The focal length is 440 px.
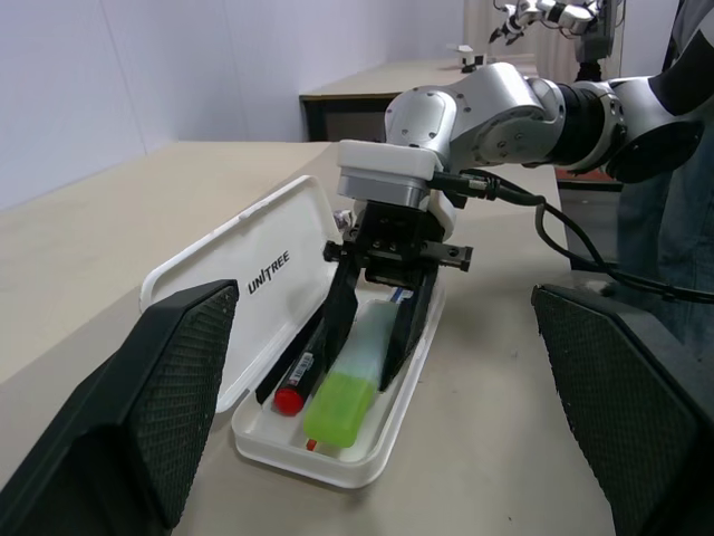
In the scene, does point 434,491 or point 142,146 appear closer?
point 434,491

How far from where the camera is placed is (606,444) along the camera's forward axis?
0.242ft

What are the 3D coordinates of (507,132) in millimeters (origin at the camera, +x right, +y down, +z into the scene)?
(97, -88, 278)

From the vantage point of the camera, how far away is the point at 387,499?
207 mm

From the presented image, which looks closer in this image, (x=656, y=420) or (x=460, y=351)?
(x=656, y=420)

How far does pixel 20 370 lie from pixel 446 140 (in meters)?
0.331

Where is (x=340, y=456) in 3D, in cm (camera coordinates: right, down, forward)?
(-0.8, 9.9, 22.8)

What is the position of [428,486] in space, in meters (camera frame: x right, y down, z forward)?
(0.035, 0.106, 0.211)

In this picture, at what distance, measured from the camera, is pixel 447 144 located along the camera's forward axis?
271 mm

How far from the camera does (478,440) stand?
230 mm

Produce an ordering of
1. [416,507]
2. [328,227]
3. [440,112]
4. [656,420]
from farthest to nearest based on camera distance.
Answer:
[328,227], [440,112], [416,507], [656,420]

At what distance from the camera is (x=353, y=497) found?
0.209 m

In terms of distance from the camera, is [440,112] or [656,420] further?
[440,112]

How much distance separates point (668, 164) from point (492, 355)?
0.694 ft

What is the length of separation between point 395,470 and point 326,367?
0.077m

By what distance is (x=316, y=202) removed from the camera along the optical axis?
1.156 ft

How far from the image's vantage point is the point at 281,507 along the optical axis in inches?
8.14

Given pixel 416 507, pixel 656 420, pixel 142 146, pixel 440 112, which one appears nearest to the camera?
pixel 656 420

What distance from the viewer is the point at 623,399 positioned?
7.0 cm

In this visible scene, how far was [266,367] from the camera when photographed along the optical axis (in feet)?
0.897

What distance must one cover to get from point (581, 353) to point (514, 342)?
8.86 inches

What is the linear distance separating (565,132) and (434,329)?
16.5cm

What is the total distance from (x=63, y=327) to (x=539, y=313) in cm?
37.4
